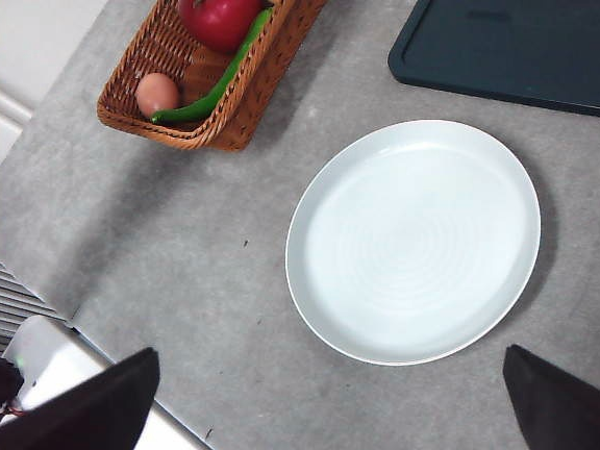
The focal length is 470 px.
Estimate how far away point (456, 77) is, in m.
0.374
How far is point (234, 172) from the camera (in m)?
0.459
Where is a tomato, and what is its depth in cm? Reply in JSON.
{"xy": [218, 20], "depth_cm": 46.8}
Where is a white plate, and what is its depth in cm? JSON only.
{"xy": [415, 239], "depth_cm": 34.2}
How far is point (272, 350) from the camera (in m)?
0.367
